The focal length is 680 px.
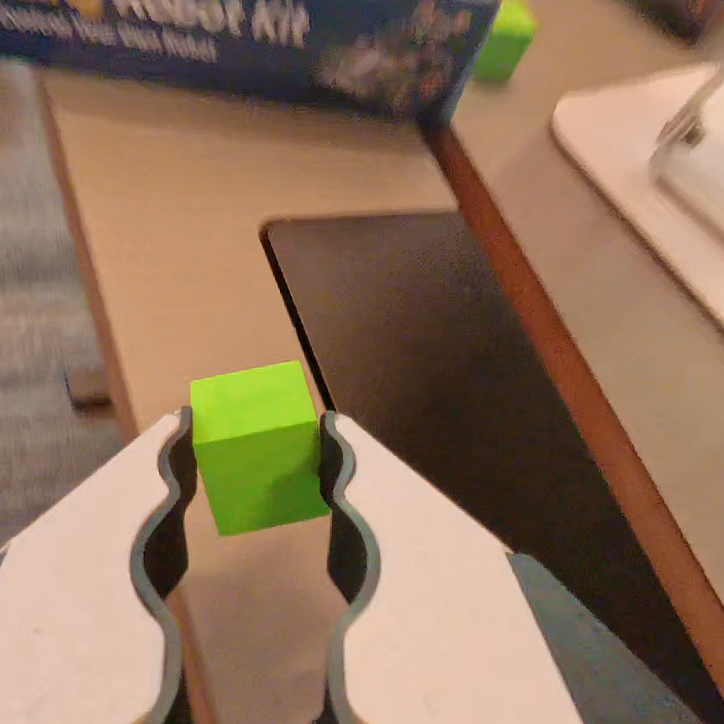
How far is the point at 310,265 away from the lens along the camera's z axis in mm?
270

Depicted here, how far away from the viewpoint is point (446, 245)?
30.4 centimetres

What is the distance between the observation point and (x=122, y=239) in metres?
0.24

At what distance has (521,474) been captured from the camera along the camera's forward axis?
24.8cm

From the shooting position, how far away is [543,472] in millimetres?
252

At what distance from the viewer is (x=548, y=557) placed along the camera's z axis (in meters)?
0.23
